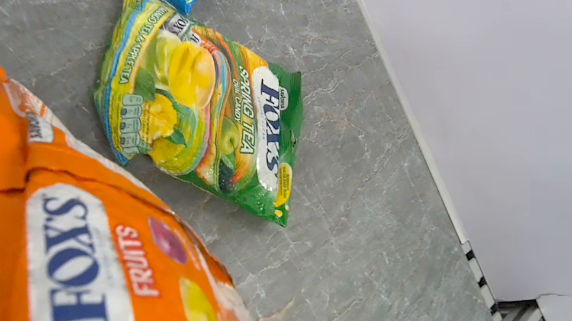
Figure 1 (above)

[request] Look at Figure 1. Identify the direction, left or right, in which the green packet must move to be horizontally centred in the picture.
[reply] right
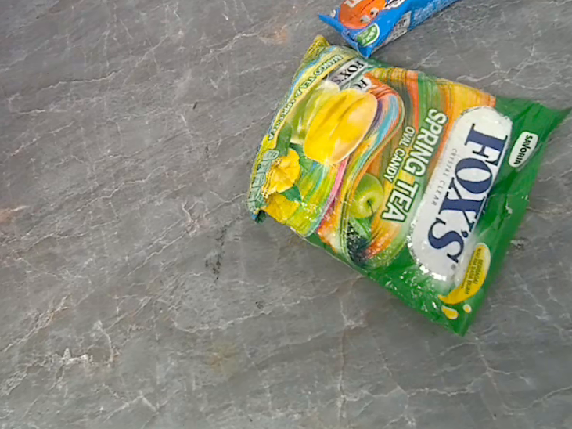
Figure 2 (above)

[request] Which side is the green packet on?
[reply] right
